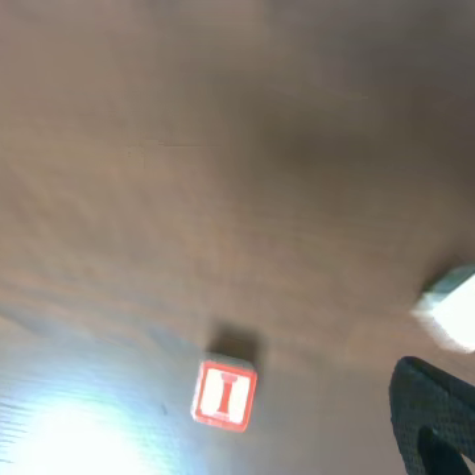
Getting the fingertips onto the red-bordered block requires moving 0.03 m right, 0.12 m down and 0.11 m forward.
